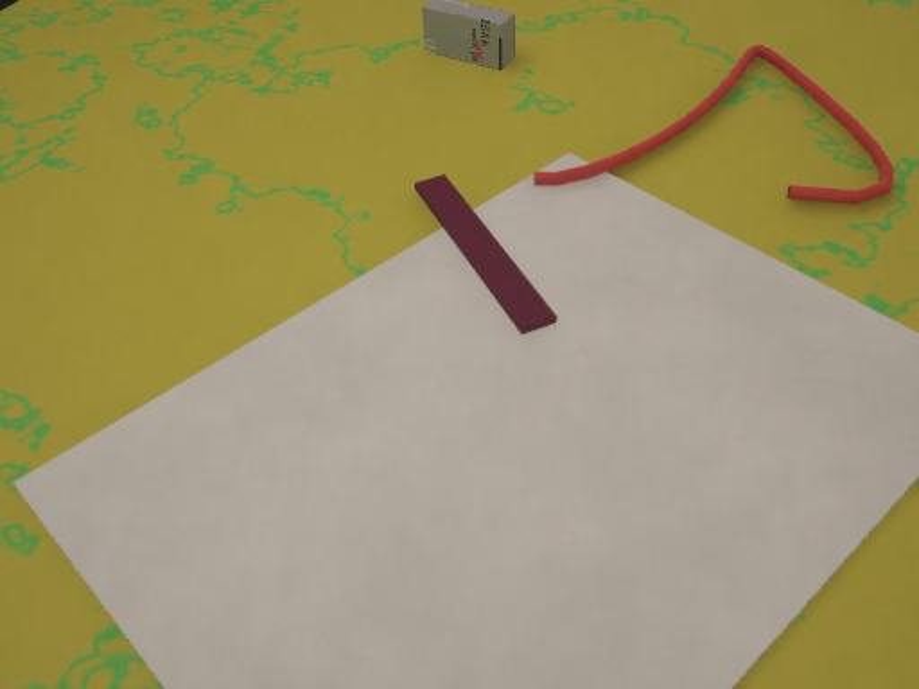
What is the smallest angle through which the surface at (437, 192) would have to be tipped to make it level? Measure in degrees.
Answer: 1
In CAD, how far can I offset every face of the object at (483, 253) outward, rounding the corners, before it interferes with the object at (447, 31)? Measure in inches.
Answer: 5
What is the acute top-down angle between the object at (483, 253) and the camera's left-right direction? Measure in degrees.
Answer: 66
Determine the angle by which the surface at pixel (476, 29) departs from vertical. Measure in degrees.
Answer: 1
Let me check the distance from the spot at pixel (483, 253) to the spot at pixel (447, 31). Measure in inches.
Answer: 8
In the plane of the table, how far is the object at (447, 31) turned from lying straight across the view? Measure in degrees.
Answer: 30
